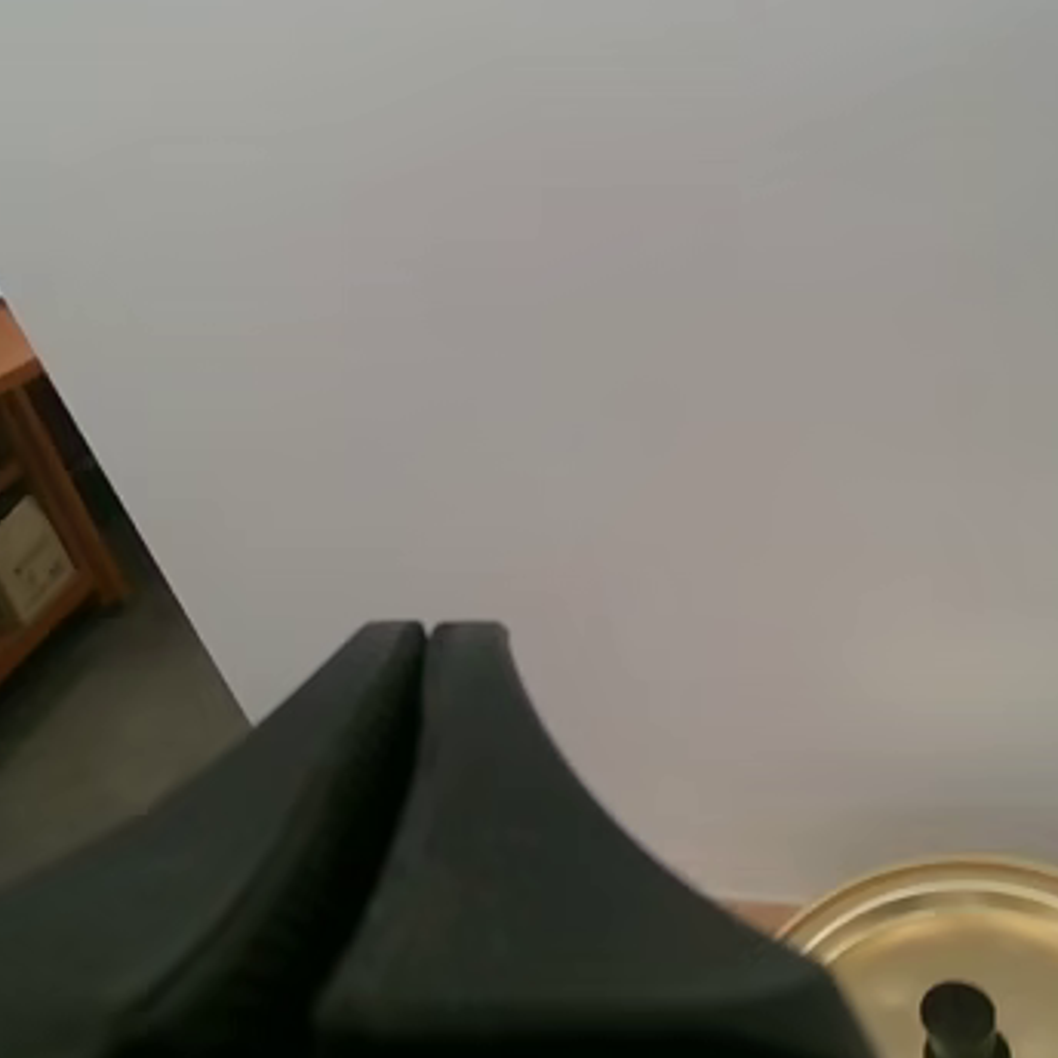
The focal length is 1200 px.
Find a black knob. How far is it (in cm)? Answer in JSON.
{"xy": [967, 1056], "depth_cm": 37.1}
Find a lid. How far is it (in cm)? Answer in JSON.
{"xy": [1010, 985], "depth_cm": 41.0}
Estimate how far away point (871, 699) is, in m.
0.477
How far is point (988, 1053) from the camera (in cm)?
37.3
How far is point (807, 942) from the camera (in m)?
0.444
